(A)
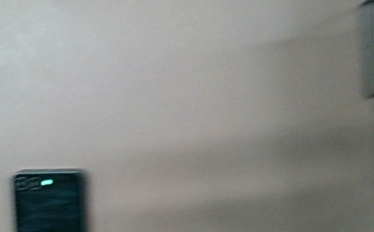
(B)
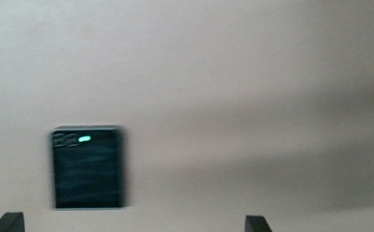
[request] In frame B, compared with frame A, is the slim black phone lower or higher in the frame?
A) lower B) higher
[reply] B
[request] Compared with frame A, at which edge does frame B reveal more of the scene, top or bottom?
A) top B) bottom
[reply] B
